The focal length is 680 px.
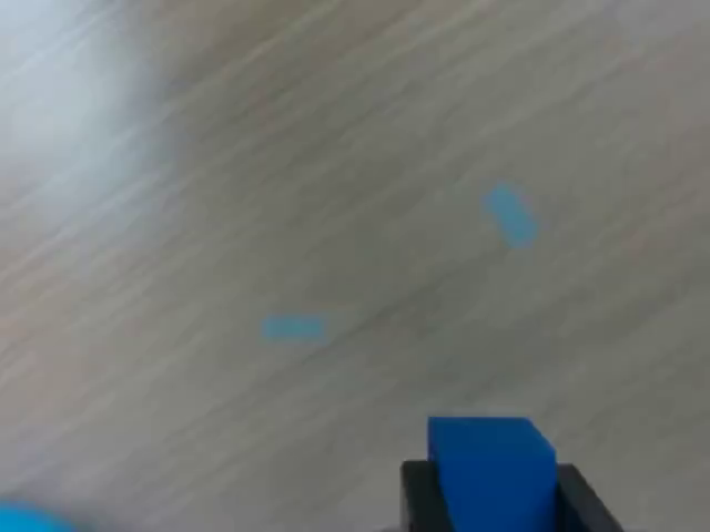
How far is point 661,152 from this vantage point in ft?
0.81

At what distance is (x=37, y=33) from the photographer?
23.2 centimetres

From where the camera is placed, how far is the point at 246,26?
234 mm

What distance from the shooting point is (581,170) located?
0.25 m

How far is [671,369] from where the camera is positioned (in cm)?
26.4

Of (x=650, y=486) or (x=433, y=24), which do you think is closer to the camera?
(x=433, y=24)

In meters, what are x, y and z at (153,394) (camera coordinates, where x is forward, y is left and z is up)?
(0.261, 0.076, -0.048)

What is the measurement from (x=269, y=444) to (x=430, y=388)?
0.07 metres

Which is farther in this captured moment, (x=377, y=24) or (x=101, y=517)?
(x=101, y=517)

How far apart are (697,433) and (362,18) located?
20.4 cm

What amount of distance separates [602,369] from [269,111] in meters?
0.16

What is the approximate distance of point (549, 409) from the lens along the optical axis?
0.873 ft

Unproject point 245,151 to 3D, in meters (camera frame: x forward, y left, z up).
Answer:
(0.242, 0.039, 0.042)

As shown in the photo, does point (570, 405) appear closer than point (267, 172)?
No

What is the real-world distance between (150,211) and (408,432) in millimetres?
130

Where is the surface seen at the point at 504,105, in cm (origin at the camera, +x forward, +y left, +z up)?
(24.1, -5.3, 5.8)

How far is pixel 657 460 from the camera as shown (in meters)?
0.27

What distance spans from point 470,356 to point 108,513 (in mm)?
156

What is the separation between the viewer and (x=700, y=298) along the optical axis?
258 mm

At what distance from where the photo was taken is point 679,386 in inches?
10.45
